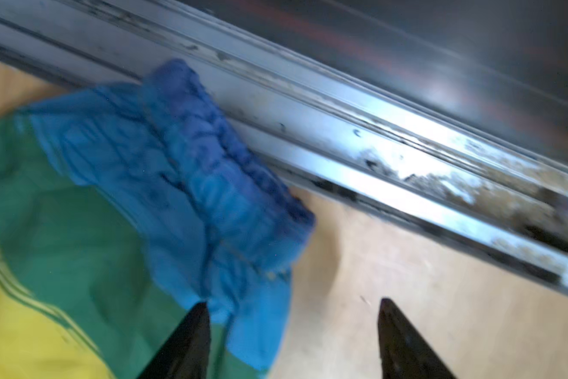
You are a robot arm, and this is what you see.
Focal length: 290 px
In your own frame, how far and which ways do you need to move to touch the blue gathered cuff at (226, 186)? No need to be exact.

2 centimetres left; 3 centimetres up; 3 centimetres forward

